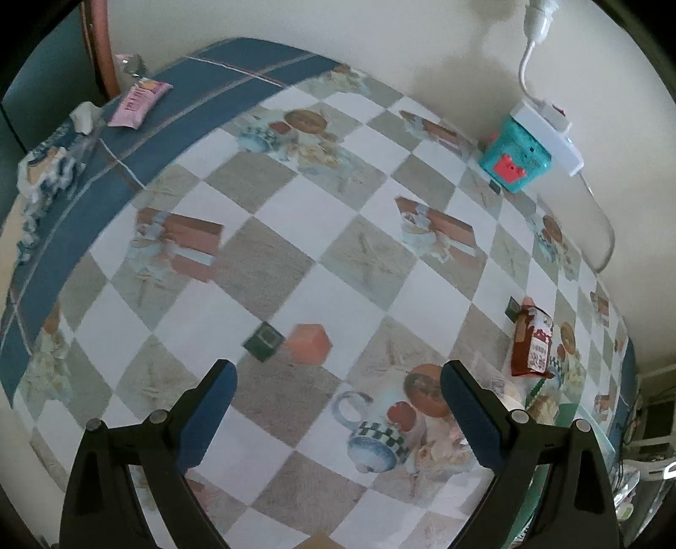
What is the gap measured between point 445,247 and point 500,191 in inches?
6.42

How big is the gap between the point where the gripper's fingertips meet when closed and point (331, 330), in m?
0.056

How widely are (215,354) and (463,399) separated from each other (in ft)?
0.506

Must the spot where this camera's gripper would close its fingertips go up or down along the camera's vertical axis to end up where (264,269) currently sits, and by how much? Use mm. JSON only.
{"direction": "up", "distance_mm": 51}

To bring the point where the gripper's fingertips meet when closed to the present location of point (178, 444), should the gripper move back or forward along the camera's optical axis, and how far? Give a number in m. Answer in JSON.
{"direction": "back", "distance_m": 0.076}

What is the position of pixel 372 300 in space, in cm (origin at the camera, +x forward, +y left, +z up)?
(19.9, -2.8, -0.8)

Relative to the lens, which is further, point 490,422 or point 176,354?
point 176,354

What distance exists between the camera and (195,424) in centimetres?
6.6

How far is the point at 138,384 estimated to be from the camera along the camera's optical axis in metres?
0.141

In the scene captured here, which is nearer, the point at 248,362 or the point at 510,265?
the point at 248,362

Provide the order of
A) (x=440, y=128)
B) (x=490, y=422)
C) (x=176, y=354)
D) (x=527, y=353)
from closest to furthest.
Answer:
1. (x=490, y=422)
2. (x=176, y=354)
3. (x=527, y=353)
4. (x=440, y=128)

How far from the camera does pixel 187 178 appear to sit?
197 mm

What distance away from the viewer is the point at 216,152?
0.695 ft

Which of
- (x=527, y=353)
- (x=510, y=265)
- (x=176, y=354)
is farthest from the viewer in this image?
(x=510, y=265)

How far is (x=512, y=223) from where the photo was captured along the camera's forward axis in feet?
0.894

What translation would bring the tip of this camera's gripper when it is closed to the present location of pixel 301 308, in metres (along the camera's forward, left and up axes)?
(0.056, 0.025, 0.021)

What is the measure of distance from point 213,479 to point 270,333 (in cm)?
12.1

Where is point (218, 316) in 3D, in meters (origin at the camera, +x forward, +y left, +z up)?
(0.171, 0.084, -0.019)

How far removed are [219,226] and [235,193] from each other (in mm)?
36

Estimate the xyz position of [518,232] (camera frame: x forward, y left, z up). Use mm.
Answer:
(270, -234, 75)

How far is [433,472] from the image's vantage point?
0.166 m

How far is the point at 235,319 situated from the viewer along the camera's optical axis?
0.173m

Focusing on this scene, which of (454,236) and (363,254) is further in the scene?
(454,236)

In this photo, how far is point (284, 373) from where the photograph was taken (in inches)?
6.69

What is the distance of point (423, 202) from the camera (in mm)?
243

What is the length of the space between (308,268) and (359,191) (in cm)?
9.3

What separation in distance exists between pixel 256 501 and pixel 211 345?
12.1 centimetres
